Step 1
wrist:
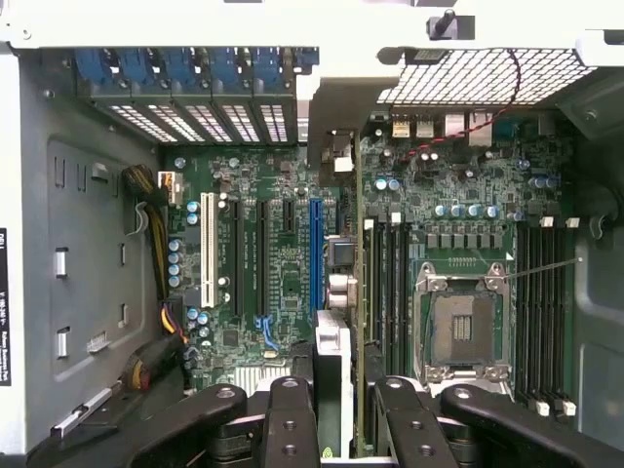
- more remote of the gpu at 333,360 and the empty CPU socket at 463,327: The empty CPU socket.
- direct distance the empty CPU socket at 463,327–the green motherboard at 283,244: 15.6 cm.
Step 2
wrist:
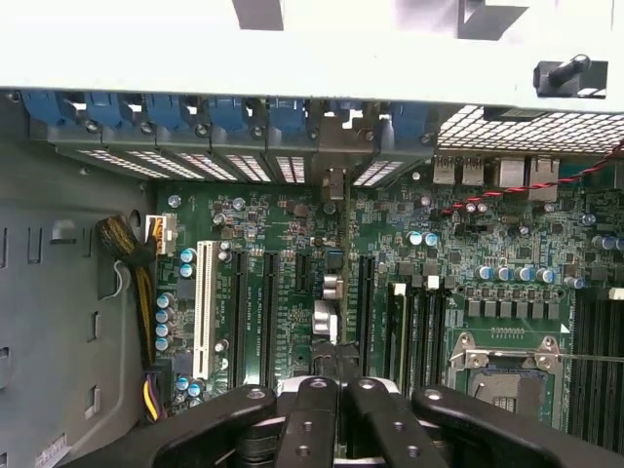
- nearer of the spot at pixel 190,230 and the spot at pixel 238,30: The spot at pixel 238,30.
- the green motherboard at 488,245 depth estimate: 24.9 cm.
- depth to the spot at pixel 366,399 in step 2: 10.1 cm.
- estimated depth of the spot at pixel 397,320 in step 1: 30.0 cm.
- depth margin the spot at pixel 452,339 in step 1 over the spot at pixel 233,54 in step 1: 12.3 cm.
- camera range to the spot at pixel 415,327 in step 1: 30.1 cm.
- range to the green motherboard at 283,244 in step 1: 29.9 cm.
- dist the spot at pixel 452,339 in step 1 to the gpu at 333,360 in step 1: 20.8 cm.
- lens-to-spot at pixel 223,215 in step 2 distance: 24.7 cm.
